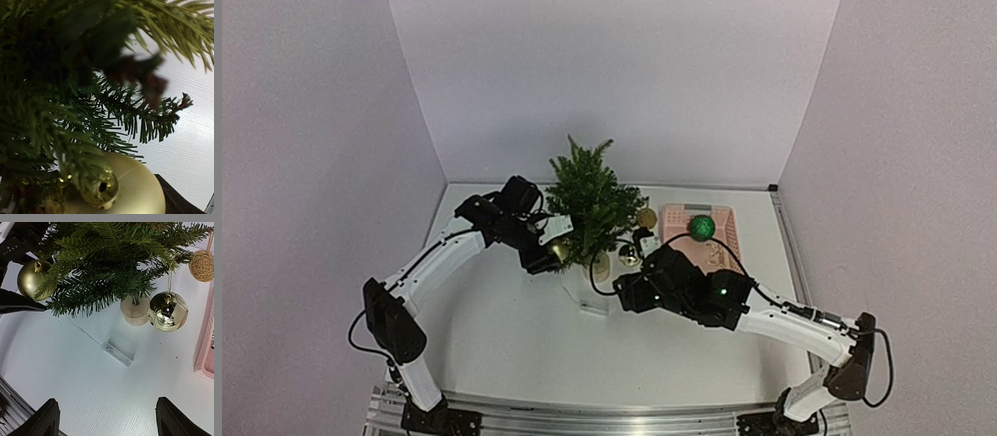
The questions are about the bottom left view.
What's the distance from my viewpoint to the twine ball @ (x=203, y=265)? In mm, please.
191 millimeters
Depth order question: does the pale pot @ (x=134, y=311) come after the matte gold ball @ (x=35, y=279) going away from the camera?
yes
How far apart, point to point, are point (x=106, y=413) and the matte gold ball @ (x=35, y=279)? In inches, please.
12.4 inches
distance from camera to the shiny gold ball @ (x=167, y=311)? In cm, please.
18.0 centimeters
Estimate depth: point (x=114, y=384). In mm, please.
346 millimeters
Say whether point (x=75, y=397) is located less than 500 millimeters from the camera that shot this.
yes
